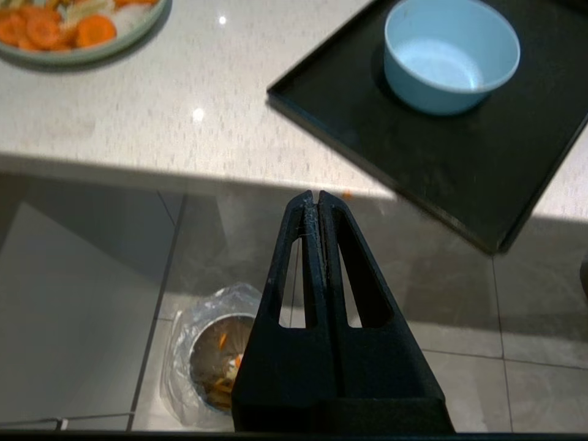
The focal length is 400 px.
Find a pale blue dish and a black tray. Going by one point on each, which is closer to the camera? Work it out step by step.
Pale blue dish: pixel (451, 55), depth ~ 39.5 cm
Black tray: pixel (440, 158), depth ~ 35.4 cm
Compare the depths: 35.4 < 39.5
Answer: black tray
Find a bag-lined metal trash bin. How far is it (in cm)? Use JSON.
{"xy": [196, 342], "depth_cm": 80.2}
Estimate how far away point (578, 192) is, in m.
0.364
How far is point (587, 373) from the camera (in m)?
1.086
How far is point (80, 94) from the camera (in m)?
0.378
